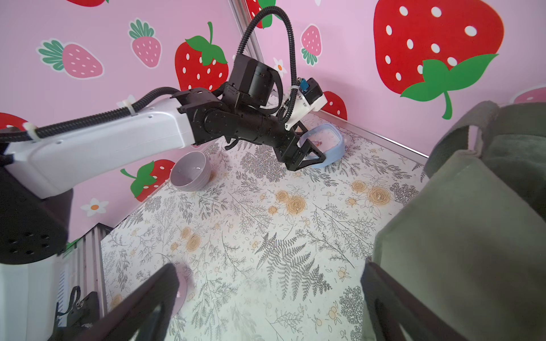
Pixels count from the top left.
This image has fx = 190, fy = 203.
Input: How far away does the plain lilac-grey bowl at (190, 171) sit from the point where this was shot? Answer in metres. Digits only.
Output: 0.574
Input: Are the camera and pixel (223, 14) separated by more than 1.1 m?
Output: no
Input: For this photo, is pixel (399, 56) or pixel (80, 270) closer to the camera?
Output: pixel (399, 56)
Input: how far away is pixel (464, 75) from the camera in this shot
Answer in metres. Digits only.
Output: 0.291
